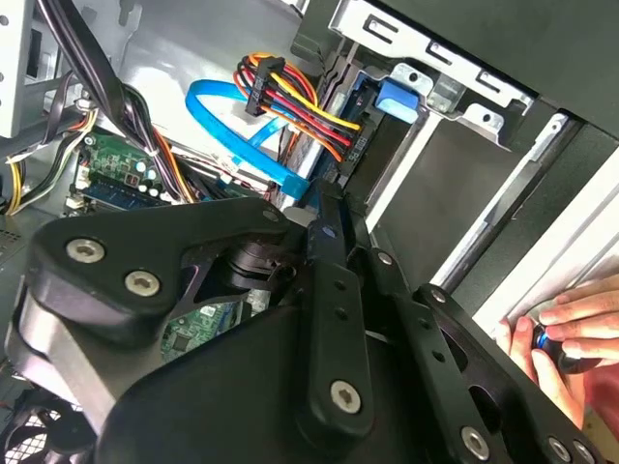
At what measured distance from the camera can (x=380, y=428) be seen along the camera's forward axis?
6.8 centimetres

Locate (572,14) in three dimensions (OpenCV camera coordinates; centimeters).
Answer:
(8.8, -7.2, 12.7)

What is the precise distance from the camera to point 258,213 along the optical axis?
0.109 metres

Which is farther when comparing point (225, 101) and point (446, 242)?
point (225, 101)

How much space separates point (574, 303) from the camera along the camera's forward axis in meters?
0.377

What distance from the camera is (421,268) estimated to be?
235 mm

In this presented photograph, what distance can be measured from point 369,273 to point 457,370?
4.1 cm

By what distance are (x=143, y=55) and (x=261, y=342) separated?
284 millimetres

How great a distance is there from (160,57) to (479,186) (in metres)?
0.243

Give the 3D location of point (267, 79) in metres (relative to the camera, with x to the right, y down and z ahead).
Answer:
(-0.017, -0.062, 0.159)

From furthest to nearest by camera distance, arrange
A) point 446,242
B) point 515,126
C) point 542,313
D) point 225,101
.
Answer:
point 542,313, point 225,101, point 446,242, point 515,126

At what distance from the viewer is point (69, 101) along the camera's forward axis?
0.250 metres

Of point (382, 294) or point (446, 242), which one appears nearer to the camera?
point (382, 294)

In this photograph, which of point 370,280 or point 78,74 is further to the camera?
point 78,74

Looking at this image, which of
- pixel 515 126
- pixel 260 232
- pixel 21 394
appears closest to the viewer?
pixel 260 232

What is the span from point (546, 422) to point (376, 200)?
11.2cm

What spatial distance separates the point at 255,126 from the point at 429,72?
188 millimetres

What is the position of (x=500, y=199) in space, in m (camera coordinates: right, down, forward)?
(0.084, -0.013, 0.166)

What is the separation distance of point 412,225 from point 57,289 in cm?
24.0

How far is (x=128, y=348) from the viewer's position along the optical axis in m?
0.067

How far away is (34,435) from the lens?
1.014 ft

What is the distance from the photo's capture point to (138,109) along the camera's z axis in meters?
0.232

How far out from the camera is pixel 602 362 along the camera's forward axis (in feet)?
1.264
